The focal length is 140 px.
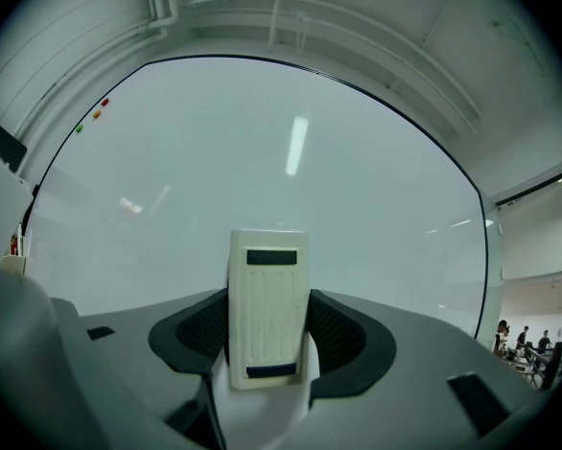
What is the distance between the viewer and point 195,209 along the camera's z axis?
0.404 ft

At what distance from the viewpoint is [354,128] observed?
0.569 feet

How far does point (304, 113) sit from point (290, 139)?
61 millimetres

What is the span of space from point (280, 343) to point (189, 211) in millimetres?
131

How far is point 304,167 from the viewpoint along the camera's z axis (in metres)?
0.145

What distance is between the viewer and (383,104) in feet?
0.695

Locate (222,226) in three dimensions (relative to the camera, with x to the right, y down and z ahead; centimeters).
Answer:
(-5.1, 0.2, 12.2)

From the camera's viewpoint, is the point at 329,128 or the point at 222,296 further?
the point at 329,128

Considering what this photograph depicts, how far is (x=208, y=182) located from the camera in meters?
0.130

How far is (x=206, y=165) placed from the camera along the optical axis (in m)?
0.135

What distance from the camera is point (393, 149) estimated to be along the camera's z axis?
0.571 ft

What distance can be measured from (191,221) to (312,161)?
0.137 m

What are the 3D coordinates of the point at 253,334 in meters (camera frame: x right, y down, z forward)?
(-0.016, 0.069, 0.078)

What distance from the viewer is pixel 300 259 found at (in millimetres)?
93

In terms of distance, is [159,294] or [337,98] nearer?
[159,294]

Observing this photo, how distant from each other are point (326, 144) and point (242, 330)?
0.648ft

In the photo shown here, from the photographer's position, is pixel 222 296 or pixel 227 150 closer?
pixel 222 296

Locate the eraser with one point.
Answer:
[269, 279]
